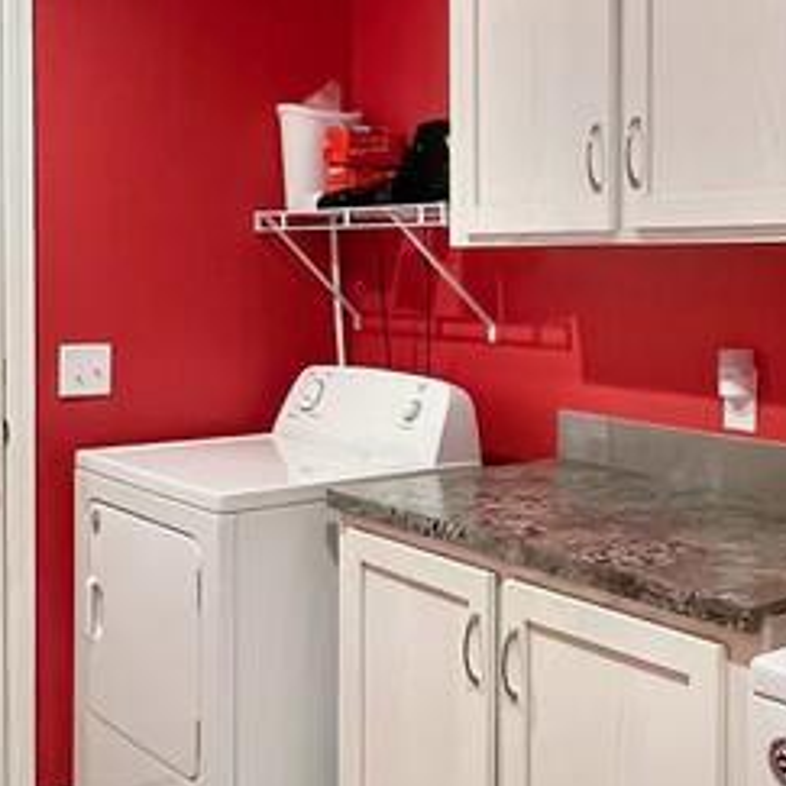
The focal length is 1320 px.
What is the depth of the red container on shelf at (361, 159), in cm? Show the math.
Edges: (323, 159), (399, 159)
True span ≈ 18.0 cm
Span in the image = 399 - 323 = 76 px
Distance = focal length · true span / span in the image = 1320 · 18.0 / 76 = 312.6 cm
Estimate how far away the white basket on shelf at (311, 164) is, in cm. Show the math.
Edges: (307, 102), (307, 211)
True span ≈ 26.6 cm
Span in the image = 211 - 102 = 109 px
Distance = focal length · true span / span in the image = 1320 · 26.6 / 109 = 322.1 cm
